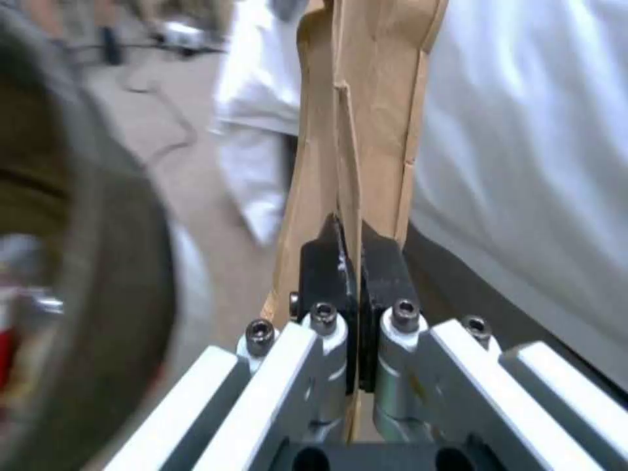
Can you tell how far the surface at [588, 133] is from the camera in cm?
25.9 centimetres

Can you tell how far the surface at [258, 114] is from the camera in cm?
71.3 centimetres

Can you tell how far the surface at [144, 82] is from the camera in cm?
142.8 centimetres

